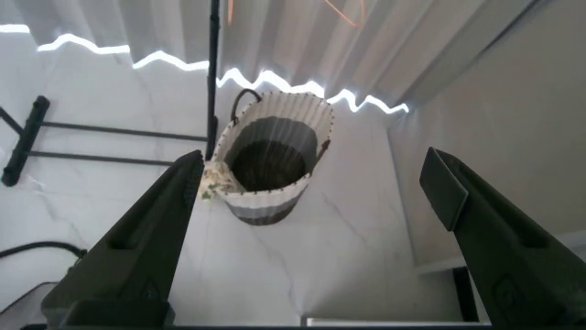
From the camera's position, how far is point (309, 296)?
1.230m

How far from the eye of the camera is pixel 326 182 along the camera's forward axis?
148.8cm

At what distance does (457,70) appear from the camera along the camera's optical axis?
4.666 ft

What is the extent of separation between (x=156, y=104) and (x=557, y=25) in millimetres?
1634

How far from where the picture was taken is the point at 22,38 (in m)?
1.369

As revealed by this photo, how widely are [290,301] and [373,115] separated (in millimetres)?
1130

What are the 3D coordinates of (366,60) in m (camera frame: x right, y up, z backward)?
(0.395, 0.537, -1.521)

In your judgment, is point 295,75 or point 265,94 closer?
point 265,94

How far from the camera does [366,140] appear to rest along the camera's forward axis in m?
1.676

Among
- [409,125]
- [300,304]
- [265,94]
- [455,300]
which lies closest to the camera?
[265,94]

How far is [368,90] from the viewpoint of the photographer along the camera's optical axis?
66.91 inches

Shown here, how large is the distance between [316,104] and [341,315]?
2.843 ft

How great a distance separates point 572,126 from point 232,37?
1340mm

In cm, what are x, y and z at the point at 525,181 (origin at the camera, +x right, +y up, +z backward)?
(82.1, -6.1, -102.0)

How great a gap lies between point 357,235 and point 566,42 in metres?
1.047

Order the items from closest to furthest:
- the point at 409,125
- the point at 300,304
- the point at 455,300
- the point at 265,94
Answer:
the point at 265,94 < the point at 300,304 < the point at 455,300 < the point at 409,125

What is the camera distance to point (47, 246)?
1.072 m

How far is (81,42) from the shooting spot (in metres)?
1.435

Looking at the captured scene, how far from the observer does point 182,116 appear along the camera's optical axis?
143.4 cm

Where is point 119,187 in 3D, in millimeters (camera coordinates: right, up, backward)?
(-708, -95, -1227)

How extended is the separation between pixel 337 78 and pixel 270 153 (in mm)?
599

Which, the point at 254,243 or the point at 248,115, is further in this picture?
the point at 254,243

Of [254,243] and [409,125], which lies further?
[409,125]
